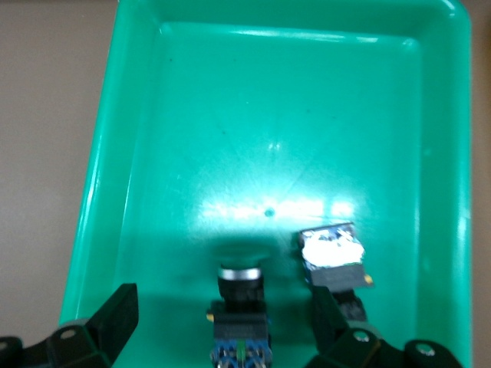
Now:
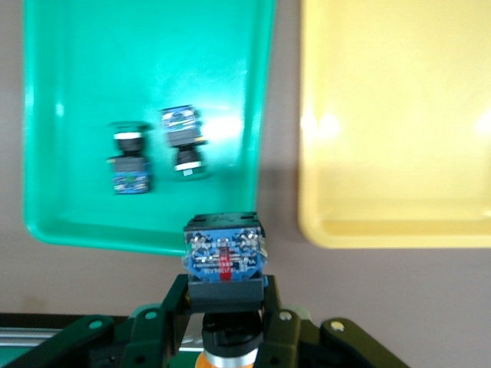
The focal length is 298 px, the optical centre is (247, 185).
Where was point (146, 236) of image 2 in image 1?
out of view
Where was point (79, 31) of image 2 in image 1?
[170, 113]
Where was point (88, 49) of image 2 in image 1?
[180, 137]
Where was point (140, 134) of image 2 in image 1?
[259, 271]
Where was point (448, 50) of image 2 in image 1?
out of view
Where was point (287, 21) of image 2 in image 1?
[475, 97]
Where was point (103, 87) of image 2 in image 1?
[196, 191]
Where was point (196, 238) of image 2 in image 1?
out of view
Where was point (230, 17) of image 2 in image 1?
[389, 94]
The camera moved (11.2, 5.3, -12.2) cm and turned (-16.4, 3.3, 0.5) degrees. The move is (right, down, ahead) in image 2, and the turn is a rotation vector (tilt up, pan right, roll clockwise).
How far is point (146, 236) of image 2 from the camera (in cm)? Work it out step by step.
Same point in image 1: out of view, so can't triangulate
Estimated depth: about 34.4 cm
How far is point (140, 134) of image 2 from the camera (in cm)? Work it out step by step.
Same point in image 1: (259, 271)
Lens distortion: small
Corrected for the turn = (259, 271) rotated by (16.4, -3.3, -0.5) degrees = (242, 183)
Shift in x = 242 - 140 = 102 px
Pixels from centre = 242 - 247 = -5 px
Depth = (focal length * move right - pixels from centre * move ahead) / shift = (298 * 11.2 - (-5) * (-12.2)) / 102 = (3337.6 - 61) / 102 = 3276.6 / 102 = 32.1 cm
